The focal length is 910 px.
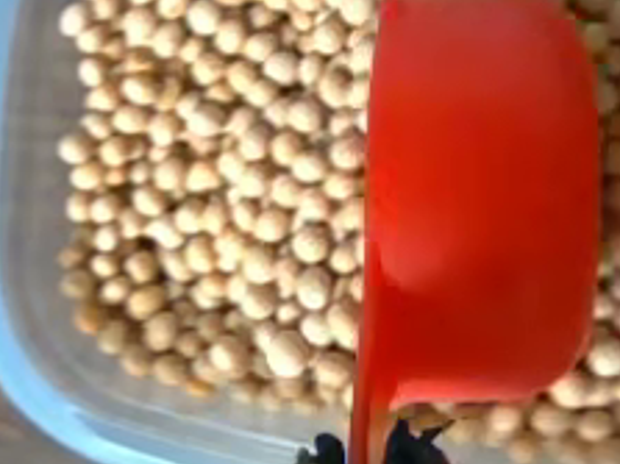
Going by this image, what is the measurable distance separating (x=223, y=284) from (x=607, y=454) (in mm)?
76

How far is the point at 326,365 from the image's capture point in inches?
6.45

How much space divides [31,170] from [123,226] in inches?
0.80

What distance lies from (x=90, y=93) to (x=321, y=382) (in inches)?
2.80

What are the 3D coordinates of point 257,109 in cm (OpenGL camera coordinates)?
(-1.0, 2.3, -17.2)

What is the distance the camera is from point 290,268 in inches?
6.62

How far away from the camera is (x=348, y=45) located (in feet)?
0.54

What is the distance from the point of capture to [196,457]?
16.2cm

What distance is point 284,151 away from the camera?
169 mm

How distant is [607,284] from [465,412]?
0.109 feet

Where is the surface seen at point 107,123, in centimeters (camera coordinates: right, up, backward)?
(-3.9, 2.1, -17.8)

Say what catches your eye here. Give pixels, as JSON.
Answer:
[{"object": "red scoop", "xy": [479, 209]}]

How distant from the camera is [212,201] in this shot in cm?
17.5

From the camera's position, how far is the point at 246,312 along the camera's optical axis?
0.562ft

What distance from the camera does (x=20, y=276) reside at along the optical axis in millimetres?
171
